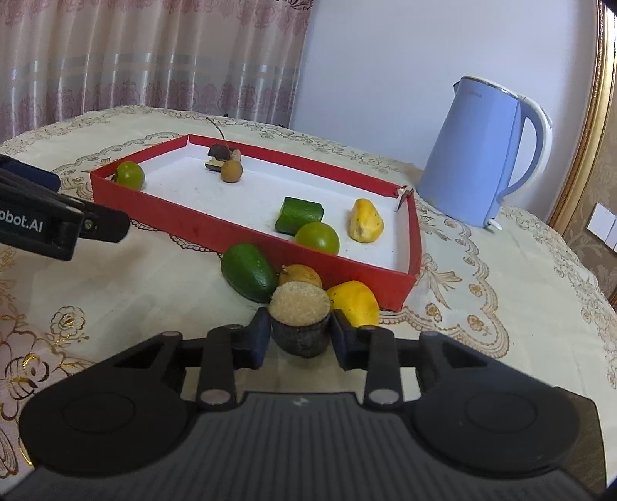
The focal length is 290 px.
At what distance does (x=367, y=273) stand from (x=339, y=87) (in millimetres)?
1216

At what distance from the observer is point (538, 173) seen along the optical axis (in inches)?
26.98

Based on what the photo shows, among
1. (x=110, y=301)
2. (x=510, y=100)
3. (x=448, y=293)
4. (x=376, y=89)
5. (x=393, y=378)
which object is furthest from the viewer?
(x=376, y=89)

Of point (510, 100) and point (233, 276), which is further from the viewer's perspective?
point (510, 100)

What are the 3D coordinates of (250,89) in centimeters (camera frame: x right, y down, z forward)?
(-23.3, -71.4, 117.2)

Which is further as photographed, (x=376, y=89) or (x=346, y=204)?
(x=376, y=89)

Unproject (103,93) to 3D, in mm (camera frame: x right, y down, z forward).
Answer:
(-716, -549, 750)

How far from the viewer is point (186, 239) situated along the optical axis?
22.8 centimetres

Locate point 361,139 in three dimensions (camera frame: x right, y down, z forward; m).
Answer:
(0.270, -0.469, 1.199)

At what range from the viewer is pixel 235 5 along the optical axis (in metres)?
0.826

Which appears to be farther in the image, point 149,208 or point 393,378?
point 149,208

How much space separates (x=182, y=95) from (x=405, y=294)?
1.128 m

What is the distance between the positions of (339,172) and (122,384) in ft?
1.110

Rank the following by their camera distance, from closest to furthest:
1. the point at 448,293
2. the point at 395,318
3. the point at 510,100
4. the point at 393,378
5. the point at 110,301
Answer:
the point at 393,378, the point at 110,301, the point at 395,318, the point at 448,293, the point at 510,100

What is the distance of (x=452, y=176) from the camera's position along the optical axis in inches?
15.53

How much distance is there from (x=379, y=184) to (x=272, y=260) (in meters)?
0.204

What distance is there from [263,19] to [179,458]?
141.3cm

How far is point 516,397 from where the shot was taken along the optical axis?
0.045 m

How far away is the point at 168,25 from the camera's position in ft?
2.475

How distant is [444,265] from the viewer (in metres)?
0.276

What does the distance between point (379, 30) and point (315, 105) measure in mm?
487

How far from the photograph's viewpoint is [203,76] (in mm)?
947

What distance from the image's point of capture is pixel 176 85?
36.73 inches
